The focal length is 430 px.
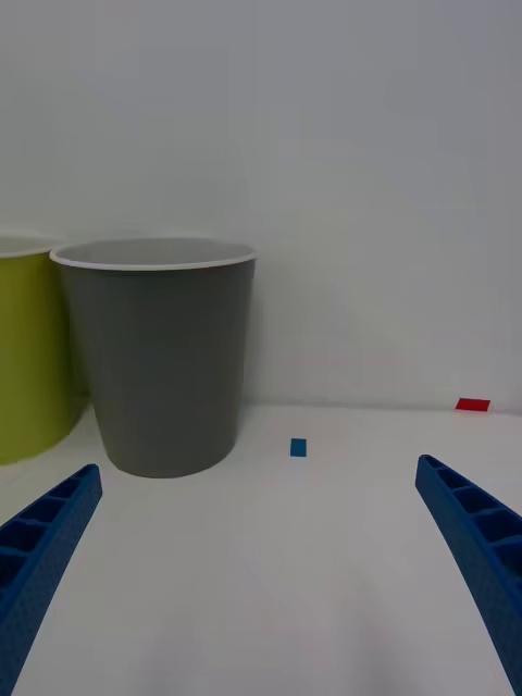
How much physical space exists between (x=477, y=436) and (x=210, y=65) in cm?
54.2

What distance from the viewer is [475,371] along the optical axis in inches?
22.80

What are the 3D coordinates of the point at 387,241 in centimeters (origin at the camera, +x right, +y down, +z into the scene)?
(16.0, -13.3, 52.0)

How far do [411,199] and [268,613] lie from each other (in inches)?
17.78

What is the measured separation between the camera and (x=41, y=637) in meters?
0.289

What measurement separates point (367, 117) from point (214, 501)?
17.43 inches

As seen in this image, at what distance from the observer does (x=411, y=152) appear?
1.581ft

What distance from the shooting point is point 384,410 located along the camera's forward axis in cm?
60.0

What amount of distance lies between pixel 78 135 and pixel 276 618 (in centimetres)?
53.1

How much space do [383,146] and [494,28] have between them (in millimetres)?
149

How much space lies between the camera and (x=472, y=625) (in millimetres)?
303

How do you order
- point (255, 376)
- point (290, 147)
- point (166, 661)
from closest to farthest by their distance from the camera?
point (166, 661) < point (290, 147) < point (255, 376)

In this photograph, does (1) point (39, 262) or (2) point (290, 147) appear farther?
(2) point (290, 147)

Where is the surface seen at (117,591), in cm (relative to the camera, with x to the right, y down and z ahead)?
(-10.6, 18.3, 32.3)

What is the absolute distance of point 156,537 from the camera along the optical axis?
375 millimetres

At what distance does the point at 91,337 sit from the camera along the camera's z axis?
1.280ft

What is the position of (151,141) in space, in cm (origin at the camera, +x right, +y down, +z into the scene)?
(-12.1, -24.3, 49.2)

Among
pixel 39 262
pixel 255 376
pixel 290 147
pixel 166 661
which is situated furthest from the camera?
pixel 255 376

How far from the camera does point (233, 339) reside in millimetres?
424

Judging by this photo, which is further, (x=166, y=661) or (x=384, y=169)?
(x=384, y=169)

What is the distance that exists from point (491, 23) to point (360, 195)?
20.4 cm

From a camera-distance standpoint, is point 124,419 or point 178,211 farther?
point 178,211

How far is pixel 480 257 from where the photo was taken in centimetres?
52.1
